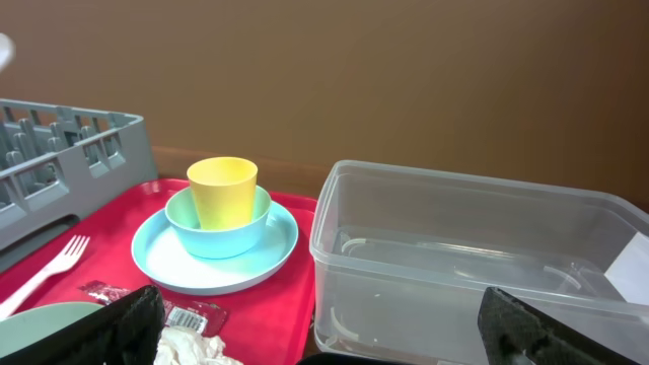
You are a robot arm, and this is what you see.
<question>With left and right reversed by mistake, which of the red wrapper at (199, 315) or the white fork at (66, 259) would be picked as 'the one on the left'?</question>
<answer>The red wrapper.</answer>
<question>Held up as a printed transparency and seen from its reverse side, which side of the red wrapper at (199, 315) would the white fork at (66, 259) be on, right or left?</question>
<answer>Right.</answer>
